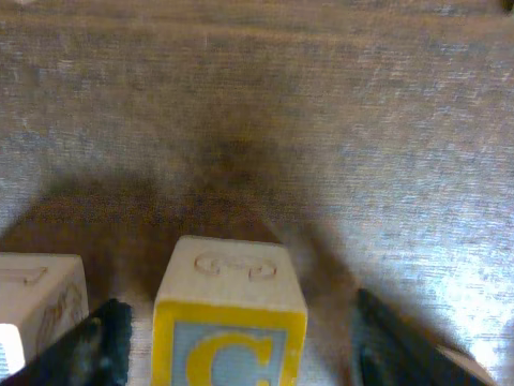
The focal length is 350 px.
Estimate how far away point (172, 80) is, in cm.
8.4
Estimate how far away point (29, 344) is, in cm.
7.2
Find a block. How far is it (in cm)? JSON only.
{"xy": [229, 331], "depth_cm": 6.7}
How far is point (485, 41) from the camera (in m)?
0.08
